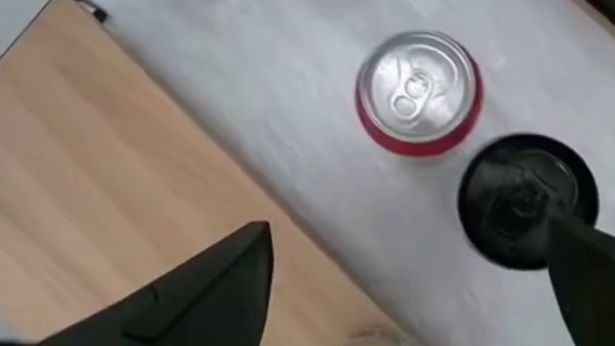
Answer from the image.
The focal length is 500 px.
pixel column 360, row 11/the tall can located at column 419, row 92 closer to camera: The tall can located at column 419, row 92.
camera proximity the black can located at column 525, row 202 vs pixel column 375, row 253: The black can located at column 525, row 202.
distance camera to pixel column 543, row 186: 0.19 m.
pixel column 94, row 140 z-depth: 0.36 m.
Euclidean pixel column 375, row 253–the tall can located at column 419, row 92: 0.16 m.
